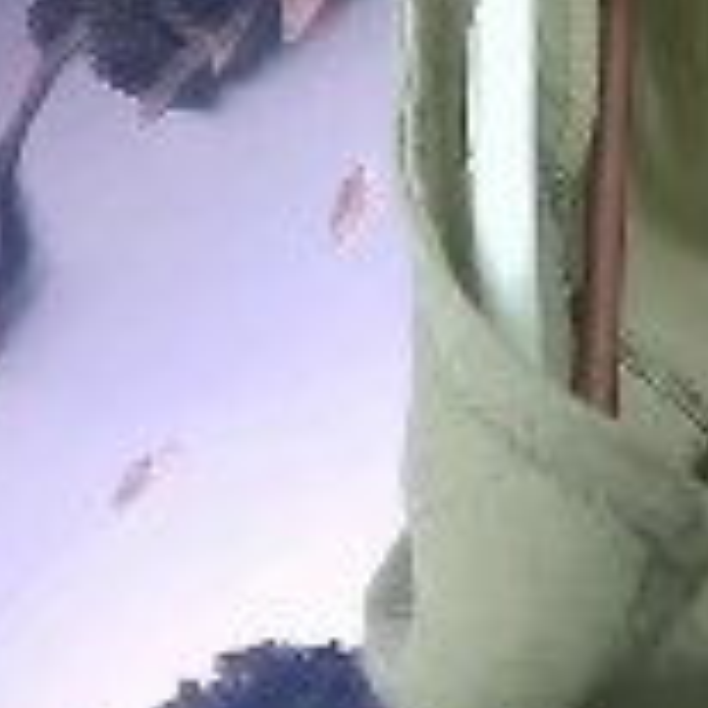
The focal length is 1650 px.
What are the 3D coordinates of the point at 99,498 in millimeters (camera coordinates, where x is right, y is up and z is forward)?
(-60, -35, 396)

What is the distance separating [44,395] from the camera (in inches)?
16.16

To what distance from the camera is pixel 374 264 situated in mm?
400

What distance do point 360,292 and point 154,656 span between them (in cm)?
9.9

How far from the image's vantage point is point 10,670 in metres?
0.39

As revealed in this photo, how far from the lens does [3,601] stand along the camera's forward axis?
0.39 meters

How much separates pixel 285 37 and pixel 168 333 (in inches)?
3.29

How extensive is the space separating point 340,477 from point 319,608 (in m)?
0.03

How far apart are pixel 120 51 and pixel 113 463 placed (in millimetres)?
114

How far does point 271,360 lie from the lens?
1.306ft

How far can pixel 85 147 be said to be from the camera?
0.43m

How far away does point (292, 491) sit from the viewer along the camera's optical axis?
385mm

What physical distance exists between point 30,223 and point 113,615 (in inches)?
4.22

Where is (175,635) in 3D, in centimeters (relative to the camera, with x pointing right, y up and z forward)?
(-4.1, -6.5, 37.9)

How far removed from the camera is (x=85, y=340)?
41.3cm

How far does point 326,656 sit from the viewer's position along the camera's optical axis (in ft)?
1.21

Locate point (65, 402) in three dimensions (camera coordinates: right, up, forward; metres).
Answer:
(-0.070, -0.012, 0.408)
